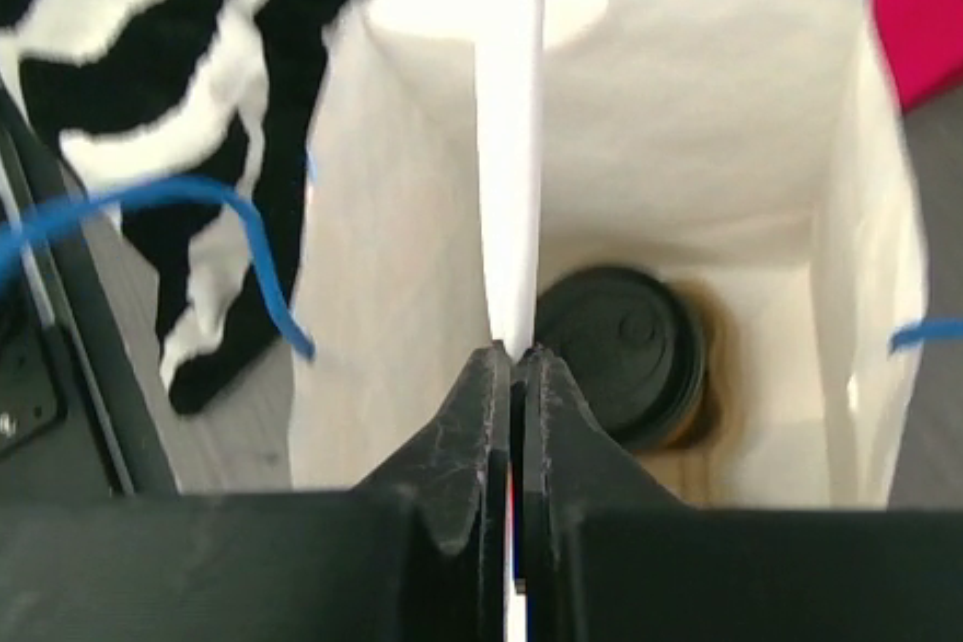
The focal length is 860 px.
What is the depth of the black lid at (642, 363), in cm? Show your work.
Physical size ≈ 8.0 cm
Edges: (576, 272), (683, 419)
Size in pixels = sqrt((683 - 576)^2 + (419 - 272)^2) = 182 px
Distance from the camera = focal length * physical size / size in pixels = 860 * 8.0 / 182 = 37.8 cm
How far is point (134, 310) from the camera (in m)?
0.571
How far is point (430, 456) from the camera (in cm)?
9.6
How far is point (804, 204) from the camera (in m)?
0.397
